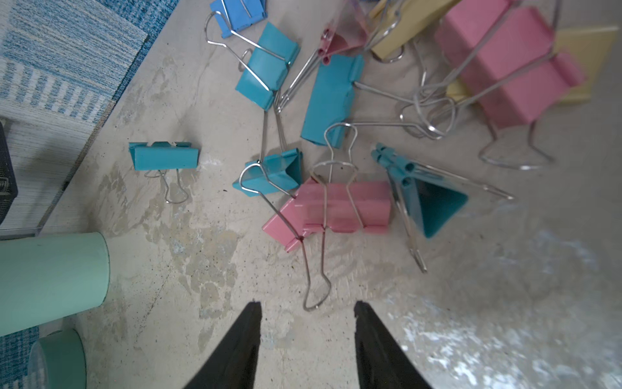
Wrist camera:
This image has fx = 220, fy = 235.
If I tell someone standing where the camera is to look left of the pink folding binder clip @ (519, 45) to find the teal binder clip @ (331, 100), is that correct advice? Yes.
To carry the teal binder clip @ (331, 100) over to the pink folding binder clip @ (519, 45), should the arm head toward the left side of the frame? No.
